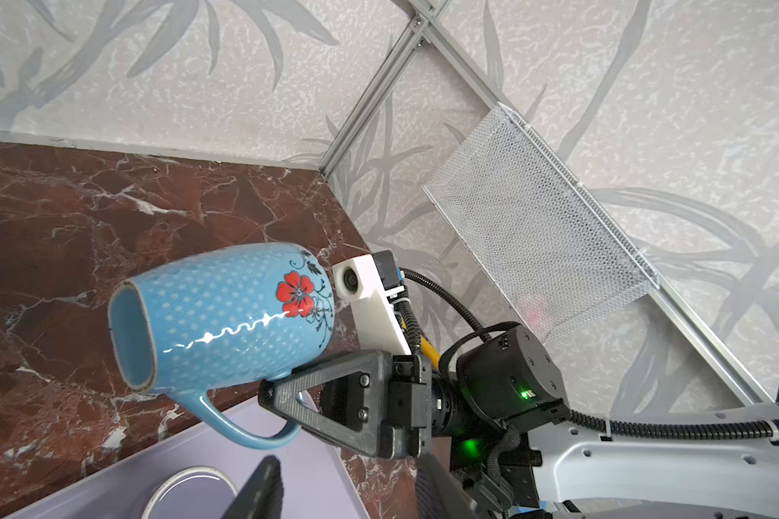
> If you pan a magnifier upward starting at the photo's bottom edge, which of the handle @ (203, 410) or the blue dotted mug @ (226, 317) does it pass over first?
the handle
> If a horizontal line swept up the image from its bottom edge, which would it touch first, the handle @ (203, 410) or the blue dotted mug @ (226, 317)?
the handle
